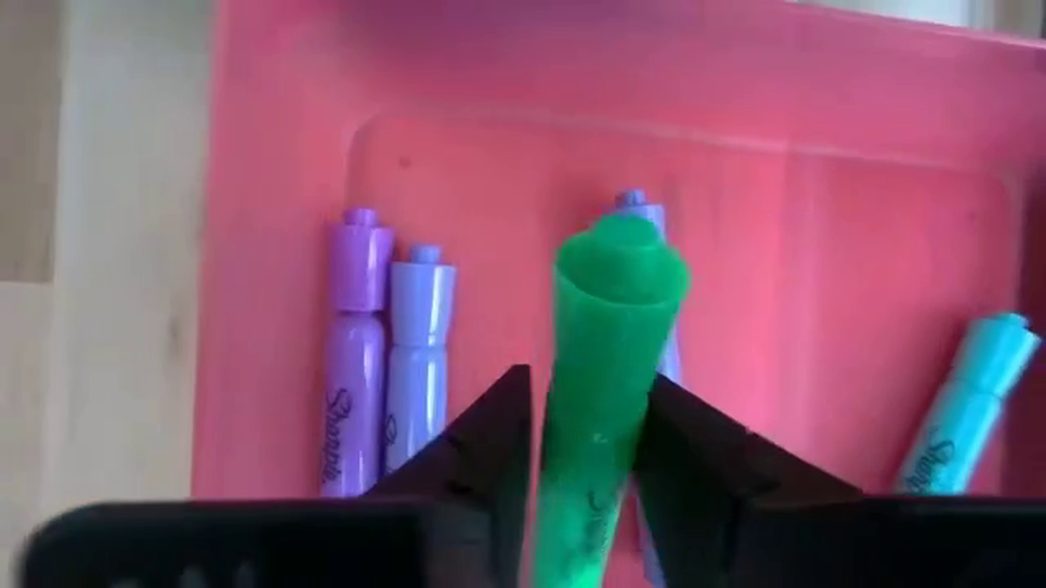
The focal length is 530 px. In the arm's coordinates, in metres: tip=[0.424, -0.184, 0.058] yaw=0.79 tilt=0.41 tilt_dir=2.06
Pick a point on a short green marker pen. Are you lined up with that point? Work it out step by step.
Short green marker pen: pixel (602, 379)
Where the gripper would land: (584, 383)
Error right in the image ≈ -0.005 m, after correcting for the viewing angle (in raw pixels, the point is right of the landing spot)
Error up in the image ≈ 0.005 m
Image right, in the arm's axes = (cos(yaw), sin(yaw)) = (cos(0.79), sin(0.79)) = (0.704, 0.710)
Image up, in the arm's axes = (-sin(yaw), cos(yaw)) = (-0.710, 0.704)
Move = error right × image right + error up × image up = -0.005 × (0.704, 0.710) + 0.005 × (-0.710, 0.704) = (-0.007, 0.000) m
New position = tip + move = (0.424, -0.184) + (-0.007, 0.000) = (0.417, -0.184) m
Distance to move = √((-0.007)² + 0.000²) = 0.007 m
Lined up (within 0.02 m)? 0.007 < 0.02, so yes
